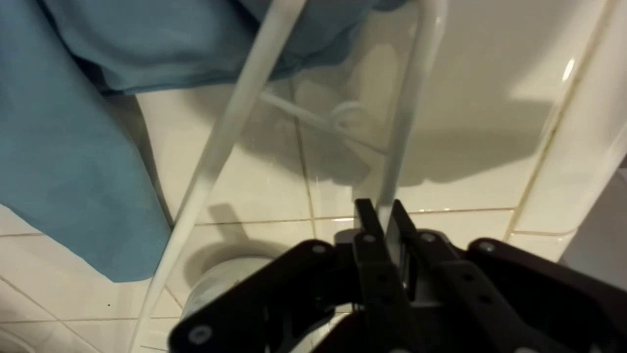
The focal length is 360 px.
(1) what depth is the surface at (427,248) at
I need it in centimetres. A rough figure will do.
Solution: Roughly 12 centimetres.
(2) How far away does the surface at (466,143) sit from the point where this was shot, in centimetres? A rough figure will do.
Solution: 16 centimetres, roughly.
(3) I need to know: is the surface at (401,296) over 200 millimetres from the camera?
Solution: no
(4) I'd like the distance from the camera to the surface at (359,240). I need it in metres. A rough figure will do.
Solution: Looks like 0.13 metres.
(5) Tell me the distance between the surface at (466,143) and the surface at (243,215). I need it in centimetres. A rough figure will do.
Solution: It's about 12 centimetres.
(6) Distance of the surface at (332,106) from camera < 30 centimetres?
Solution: yes
